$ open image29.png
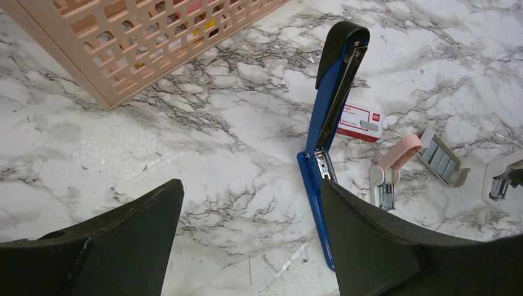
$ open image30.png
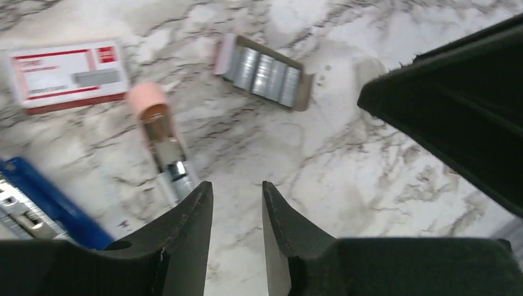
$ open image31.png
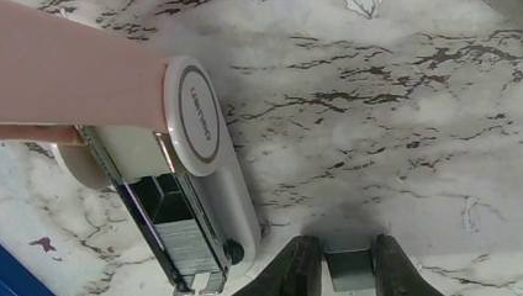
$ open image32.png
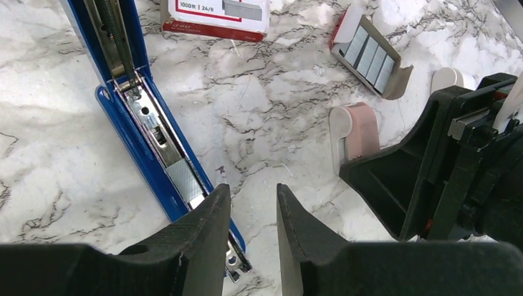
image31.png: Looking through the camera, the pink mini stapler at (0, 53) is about 7.2 cm away.
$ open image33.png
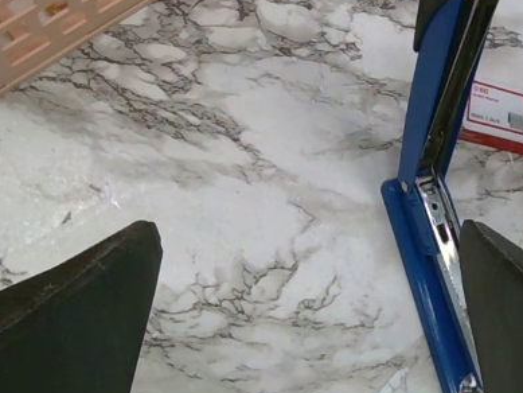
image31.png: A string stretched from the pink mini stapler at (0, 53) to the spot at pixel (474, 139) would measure 9.9 cm.
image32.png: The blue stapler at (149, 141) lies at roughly 17.0 cm from the camera.
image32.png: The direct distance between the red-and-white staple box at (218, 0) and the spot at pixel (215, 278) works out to 16.3 cm.
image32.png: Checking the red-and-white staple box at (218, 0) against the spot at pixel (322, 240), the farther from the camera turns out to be the red-and-white staple box at (218, 0).
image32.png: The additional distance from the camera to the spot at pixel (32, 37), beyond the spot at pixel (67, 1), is 5.1 cm.
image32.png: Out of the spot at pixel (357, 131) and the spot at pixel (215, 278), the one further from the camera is the spot at pixel (357, 131).
